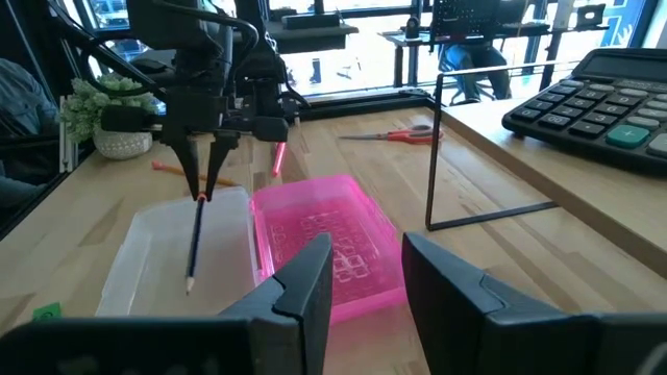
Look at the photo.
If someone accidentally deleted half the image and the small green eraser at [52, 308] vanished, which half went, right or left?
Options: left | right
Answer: left
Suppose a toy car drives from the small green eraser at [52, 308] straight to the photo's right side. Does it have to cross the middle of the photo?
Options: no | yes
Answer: yes
